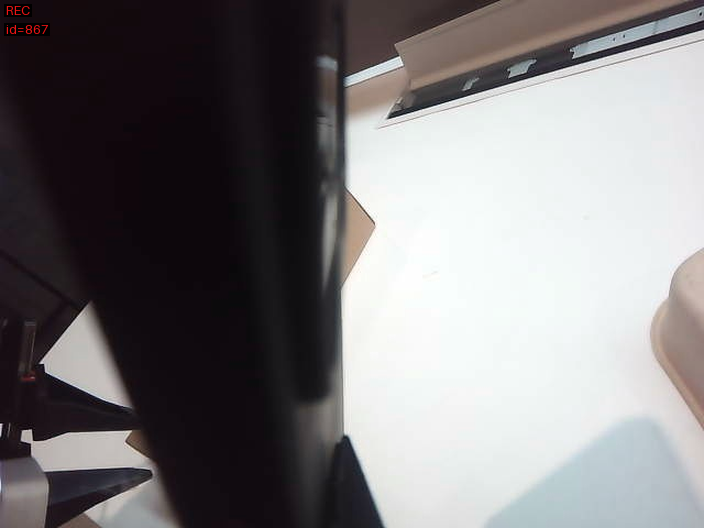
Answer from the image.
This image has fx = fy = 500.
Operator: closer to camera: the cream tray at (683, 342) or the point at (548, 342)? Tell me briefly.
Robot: Going with the cream tray at (683, 342).
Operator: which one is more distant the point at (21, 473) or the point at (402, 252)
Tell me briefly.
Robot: Looks like the point at (402, 252).
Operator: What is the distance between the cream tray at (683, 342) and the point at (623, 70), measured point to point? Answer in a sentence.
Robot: They're about 31.2 cm apart.
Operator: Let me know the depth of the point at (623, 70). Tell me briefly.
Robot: 47.1 cm, roughly.
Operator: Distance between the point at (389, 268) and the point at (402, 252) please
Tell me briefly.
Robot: Approximately 2.1 cm.
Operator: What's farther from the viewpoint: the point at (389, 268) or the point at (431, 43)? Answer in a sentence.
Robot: I think the point at (431, 43).
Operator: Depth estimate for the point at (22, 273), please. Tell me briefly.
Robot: About 216.6 cm from the camera.
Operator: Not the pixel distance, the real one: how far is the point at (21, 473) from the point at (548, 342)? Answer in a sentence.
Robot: It comes to 33.4 cm.
